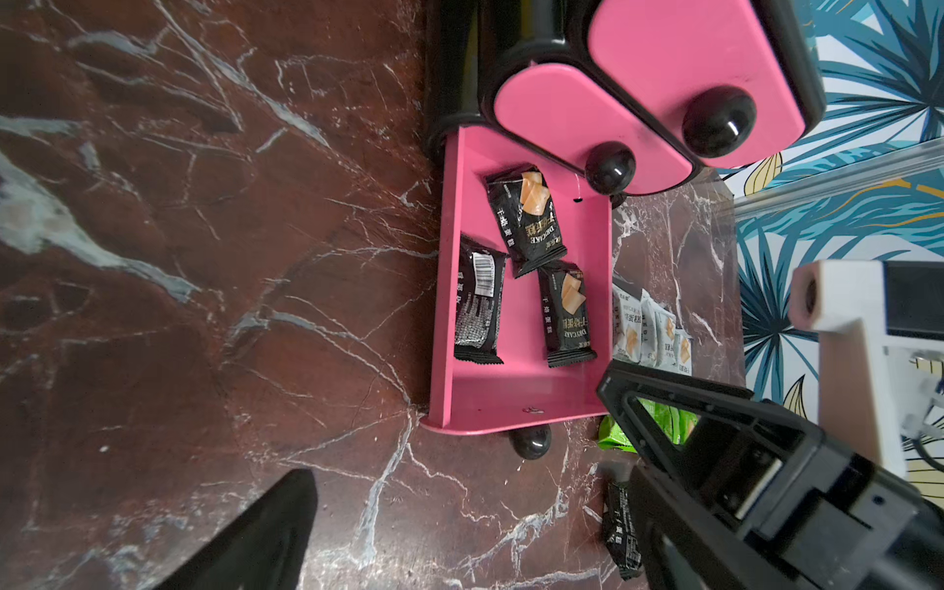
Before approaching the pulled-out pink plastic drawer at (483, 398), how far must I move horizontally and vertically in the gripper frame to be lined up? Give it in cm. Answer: right 0.9 centimeters, then down 7.8 centimeters
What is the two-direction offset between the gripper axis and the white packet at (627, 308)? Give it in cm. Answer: right 16.9 centimeters, then down 8.6 centimeters
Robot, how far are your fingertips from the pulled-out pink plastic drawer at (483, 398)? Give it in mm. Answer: around 138 millimeters
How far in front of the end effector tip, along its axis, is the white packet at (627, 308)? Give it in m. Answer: around 0.249 meters
